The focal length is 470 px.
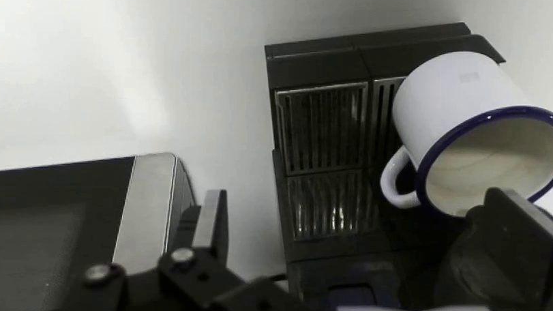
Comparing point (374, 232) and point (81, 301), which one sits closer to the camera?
point (81, 301)

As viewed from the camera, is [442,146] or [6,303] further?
[6,303]

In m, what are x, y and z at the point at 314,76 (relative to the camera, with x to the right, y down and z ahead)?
(0.027, -0.057, 0.337)

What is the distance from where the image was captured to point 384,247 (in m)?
0.329

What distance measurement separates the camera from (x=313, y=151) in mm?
370

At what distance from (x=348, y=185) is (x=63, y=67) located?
257 mm

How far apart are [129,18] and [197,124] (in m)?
0.115

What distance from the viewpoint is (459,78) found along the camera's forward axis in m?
0.295

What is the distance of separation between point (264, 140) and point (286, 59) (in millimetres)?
113

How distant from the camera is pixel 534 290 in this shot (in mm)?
130

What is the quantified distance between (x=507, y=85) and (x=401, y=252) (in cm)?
12.8

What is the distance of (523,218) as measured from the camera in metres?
0.137

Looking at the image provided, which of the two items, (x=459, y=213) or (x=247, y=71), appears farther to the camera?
(x=247, y=71)

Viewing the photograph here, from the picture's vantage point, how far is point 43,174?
16.76 inches

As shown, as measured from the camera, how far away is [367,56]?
353mm

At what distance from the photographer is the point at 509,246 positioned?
0.145 meters

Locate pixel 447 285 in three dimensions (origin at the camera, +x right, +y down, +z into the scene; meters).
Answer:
(0.098, 0.075, 0.273)
